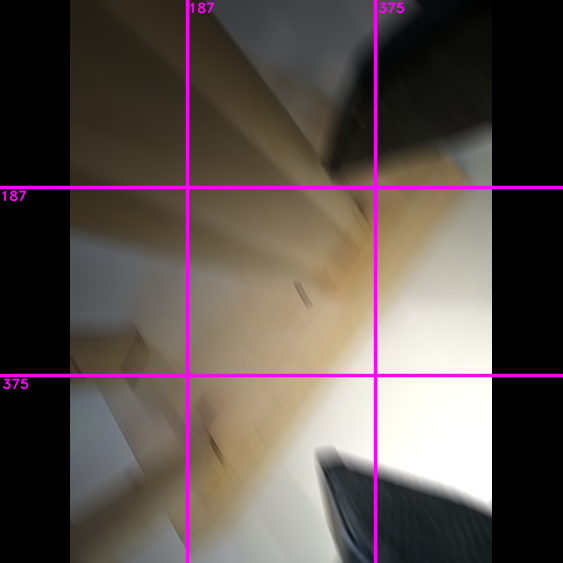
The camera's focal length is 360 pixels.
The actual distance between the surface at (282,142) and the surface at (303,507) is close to 18.6 cm.
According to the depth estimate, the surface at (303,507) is 19.1 cm from the camera.
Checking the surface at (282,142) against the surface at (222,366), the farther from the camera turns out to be the surface at (222,366).
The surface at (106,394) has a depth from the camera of 28.4 cm.
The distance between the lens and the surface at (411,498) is 7.6 cm.
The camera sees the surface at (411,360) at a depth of 16.0 cm.
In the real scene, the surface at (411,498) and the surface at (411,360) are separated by 9.0 cm, point to point.
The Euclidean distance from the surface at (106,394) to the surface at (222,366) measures 16.0 cm.
